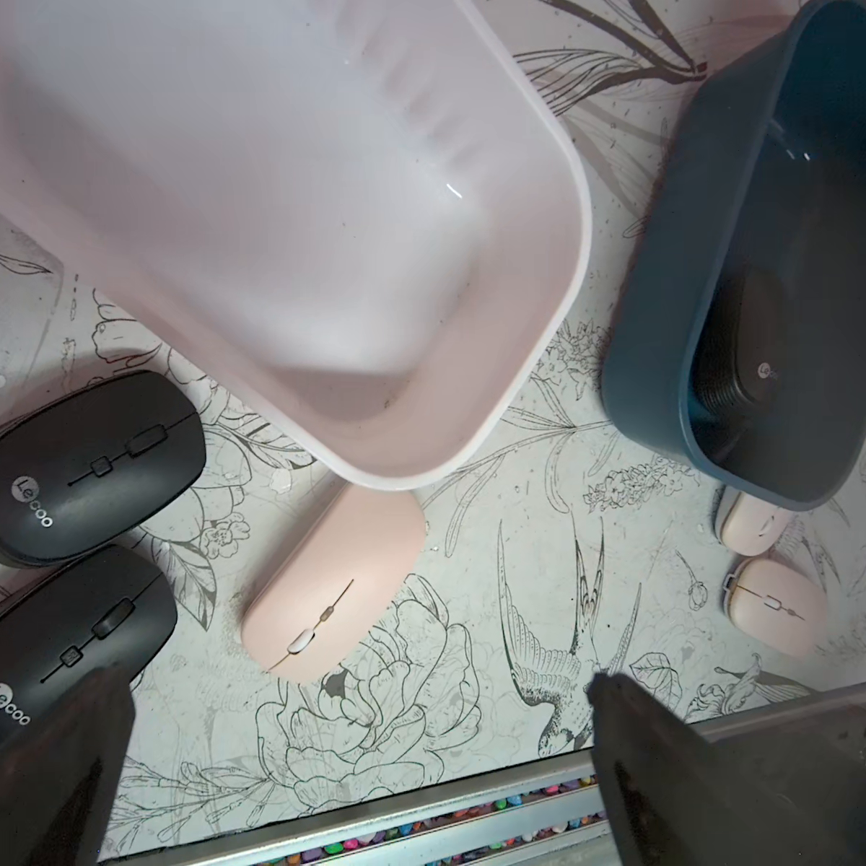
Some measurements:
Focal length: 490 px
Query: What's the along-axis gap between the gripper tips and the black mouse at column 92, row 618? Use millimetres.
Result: ~88 mm
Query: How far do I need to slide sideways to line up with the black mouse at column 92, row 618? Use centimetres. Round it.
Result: 11 cm to the left
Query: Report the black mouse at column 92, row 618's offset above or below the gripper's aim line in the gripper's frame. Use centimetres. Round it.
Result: 7 cm down
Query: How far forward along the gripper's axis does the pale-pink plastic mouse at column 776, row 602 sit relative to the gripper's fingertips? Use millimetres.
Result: ~200 mm
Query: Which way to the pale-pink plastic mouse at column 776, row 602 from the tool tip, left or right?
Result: Right
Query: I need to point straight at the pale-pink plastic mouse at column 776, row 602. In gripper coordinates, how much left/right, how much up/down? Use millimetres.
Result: 303 mm to the right / 182 mm down
